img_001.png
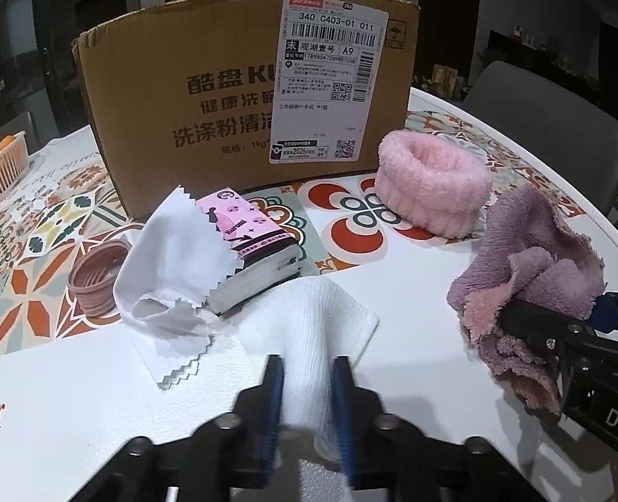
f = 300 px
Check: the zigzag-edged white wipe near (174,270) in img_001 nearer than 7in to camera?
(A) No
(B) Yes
(B) Yes
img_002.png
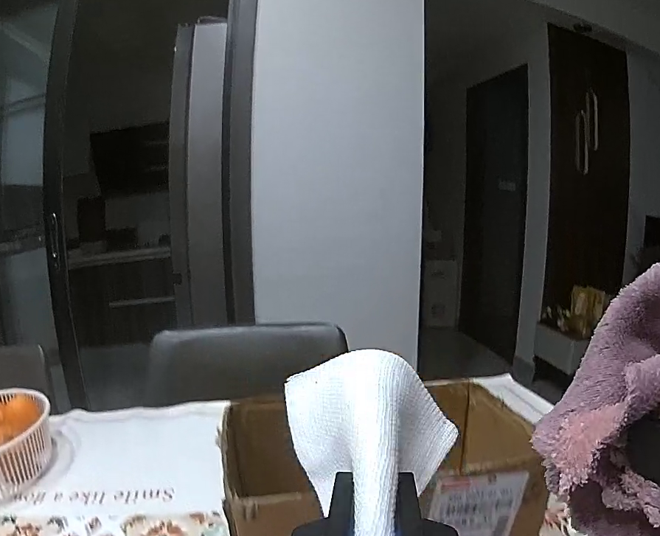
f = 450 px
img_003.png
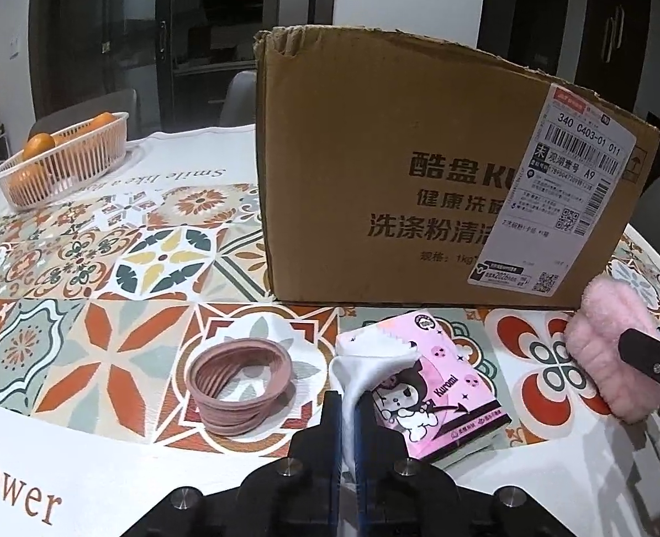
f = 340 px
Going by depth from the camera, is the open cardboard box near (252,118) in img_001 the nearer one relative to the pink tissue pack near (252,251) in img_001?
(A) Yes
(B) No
(B) No
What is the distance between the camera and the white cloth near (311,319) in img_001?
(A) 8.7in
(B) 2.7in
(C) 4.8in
(C) 4.8in
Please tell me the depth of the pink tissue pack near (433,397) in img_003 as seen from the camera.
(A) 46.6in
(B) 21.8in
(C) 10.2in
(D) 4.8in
(D) 4.8in
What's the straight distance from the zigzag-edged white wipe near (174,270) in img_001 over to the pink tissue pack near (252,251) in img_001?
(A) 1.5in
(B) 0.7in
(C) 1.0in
(A) 1.5in
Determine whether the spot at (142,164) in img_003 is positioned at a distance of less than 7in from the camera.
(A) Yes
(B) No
(B) No
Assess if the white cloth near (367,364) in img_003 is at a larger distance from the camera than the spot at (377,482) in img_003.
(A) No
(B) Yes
(B) Yes
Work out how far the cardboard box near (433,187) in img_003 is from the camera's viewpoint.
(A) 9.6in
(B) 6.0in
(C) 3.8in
(B) 6.0in
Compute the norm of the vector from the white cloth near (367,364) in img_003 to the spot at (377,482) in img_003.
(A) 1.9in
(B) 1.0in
(A) 1.9in
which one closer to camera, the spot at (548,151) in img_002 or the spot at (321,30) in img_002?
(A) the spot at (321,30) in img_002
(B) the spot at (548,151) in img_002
(A) the spot at (321,30) in img_002
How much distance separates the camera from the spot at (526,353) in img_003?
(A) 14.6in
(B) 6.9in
(B) 6.9in
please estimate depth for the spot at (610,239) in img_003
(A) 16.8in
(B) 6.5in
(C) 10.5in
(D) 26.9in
(B) 6.5in
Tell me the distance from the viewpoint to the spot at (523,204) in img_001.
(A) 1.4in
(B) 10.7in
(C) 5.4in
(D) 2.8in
(C) 5.4in
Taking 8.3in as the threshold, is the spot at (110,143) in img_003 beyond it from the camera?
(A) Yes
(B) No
(A) Yes
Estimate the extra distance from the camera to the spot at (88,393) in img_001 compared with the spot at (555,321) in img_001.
0.8in.
